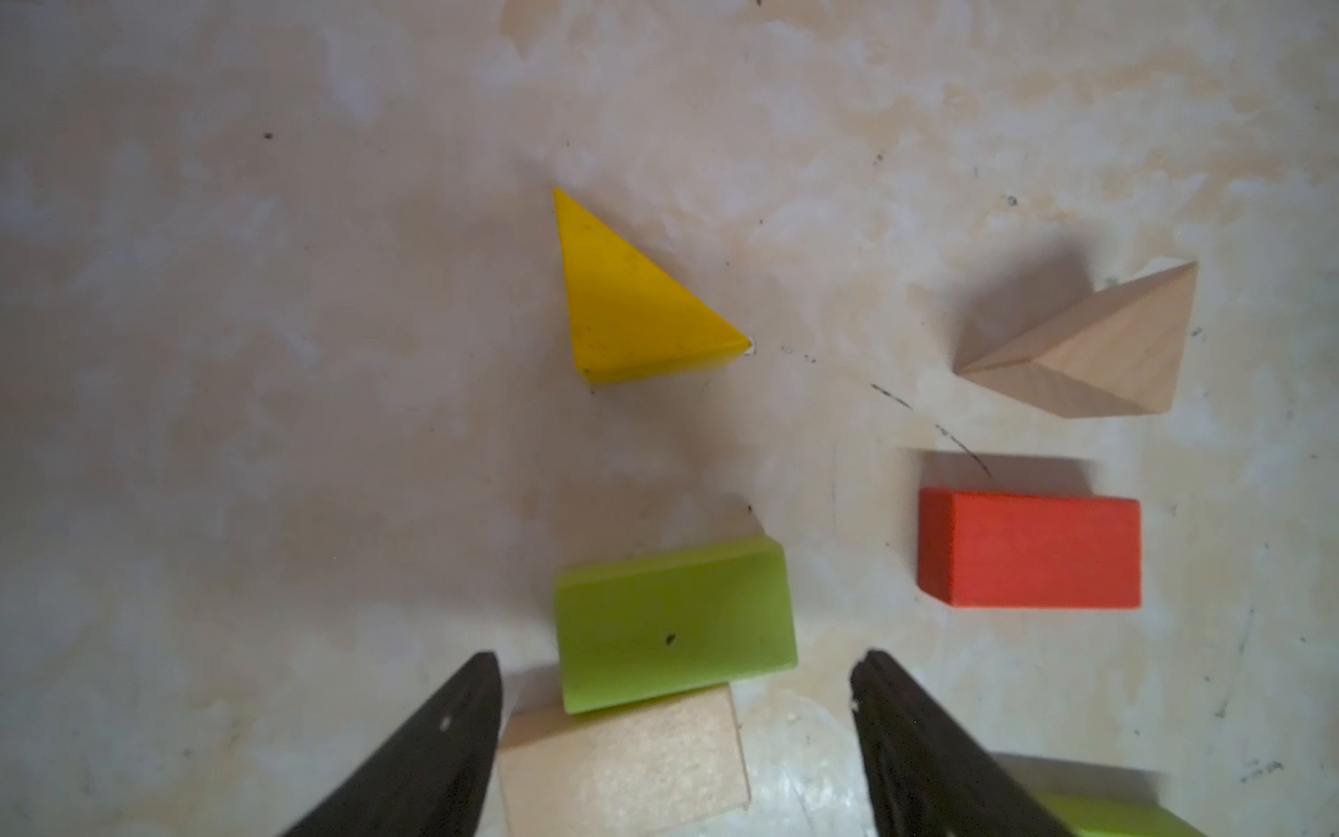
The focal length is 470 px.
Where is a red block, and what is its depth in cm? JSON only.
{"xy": [1011, 550], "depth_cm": 13.0}
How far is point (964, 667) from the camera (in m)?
0.142
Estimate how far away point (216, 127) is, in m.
0.127
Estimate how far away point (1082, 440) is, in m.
0.151
